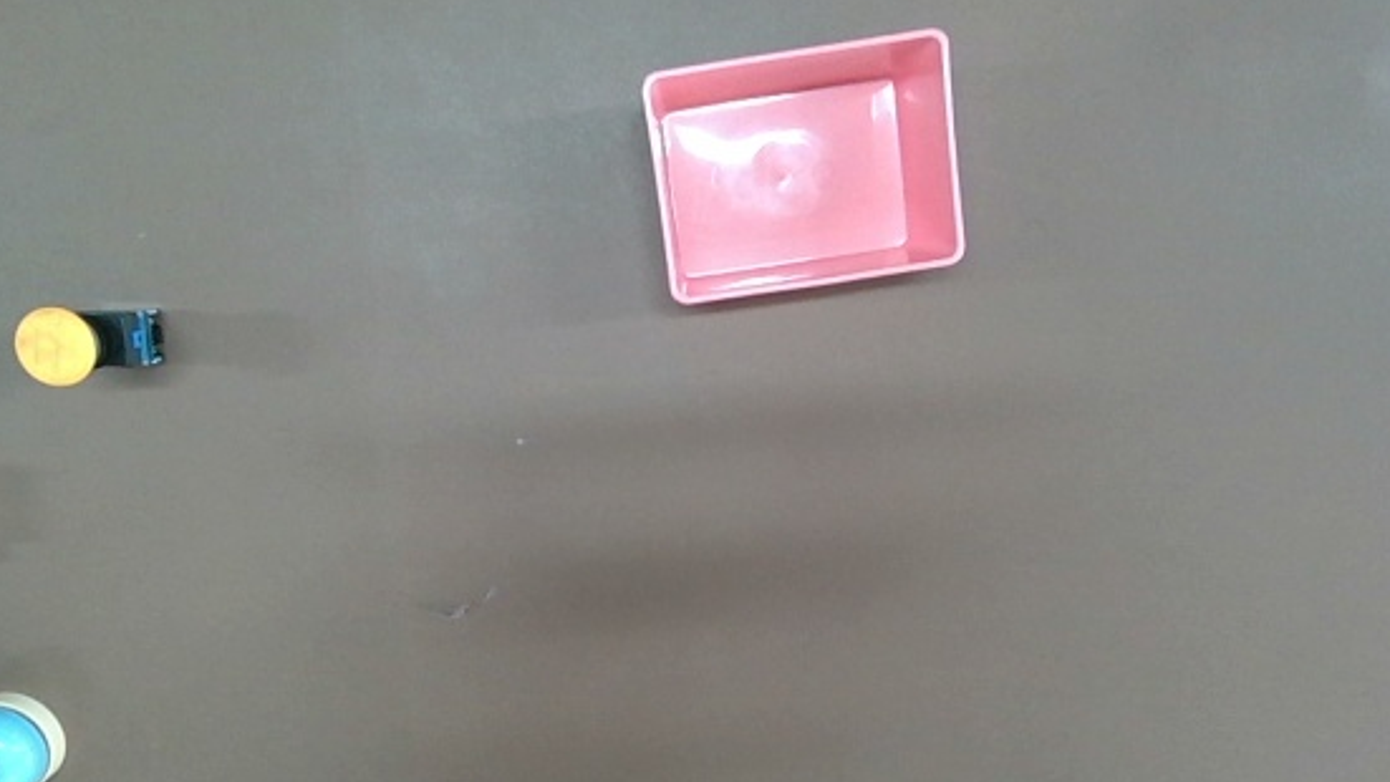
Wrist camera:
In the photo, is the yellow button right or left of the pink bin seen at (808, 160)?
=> Left
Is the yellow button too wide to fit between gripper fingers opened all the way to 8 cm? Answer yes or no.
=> No
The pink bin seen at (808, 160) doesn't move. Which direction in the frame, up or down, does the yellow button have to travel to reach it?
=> Up
